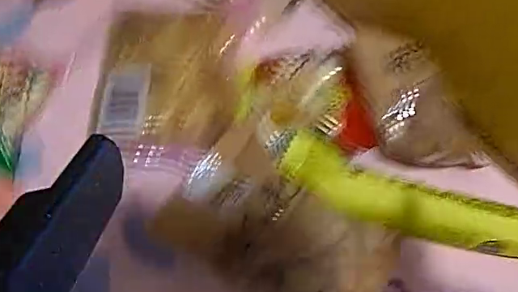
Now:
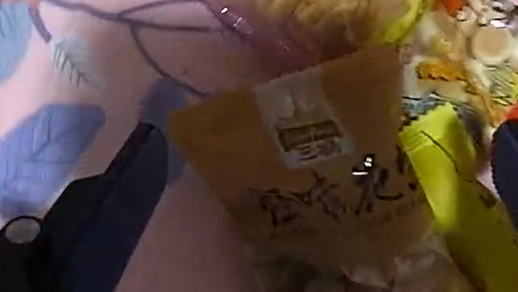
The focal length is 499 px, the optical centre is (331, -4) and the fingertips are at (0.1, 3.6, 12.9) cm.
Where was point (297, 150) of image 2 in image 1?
[224, 205]
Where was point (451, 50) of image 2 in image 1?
[284, 97]
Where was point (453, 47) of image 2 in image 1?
[285, 95]
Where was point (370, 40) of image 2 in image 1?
[231, 120]
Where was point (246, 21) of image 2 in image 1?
[155, 149]
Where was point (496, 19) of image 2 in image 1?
[300, 65]
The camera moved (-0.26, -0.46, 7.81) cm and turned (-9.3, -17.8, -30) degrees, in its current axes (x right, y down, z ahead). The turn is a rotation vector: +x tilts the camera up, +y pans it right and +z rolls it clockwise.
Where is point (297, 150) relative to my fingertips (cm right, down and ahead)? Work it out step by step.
Match in image 1: (224, 205)
Lens distortion: too large to triangulate
Depth by eye ≈ 12.1 cm
Right of the camera ≈ -0.9 cm
Down from the camera ≈ 3.9 cm
Offset = (right, down, depth) - fingertips = (-0.9, 3.9, 12.1) - (0.1, 3.6, 12.9) = (-1.0, 0.3, -0.8) cm
Would closing now pinch that exact spot? yes
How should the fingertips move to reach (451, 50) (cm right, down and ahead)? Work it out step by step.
Match in image 1: (284, 97)
Lens distortion: too large to triangulate
Depth by eye ≈ 15.3 cm
Right of the camera = (x - centre x) * depth / focal length = (451 - 331) * 15.3 / 499 = 3.7 cm
Down from the camera = (y - centre y) * depth / focal length = (50 - (-4)) * 15.3 / 499 = 1.7 cm
Offset = (right, down, depth) - fingertips = (3.7, 1.7, 15.3) - (0.1, 3.6, 12.9) = (3.6, -1.9, 2.4) cm
Would closing now pinch that exact spot? no
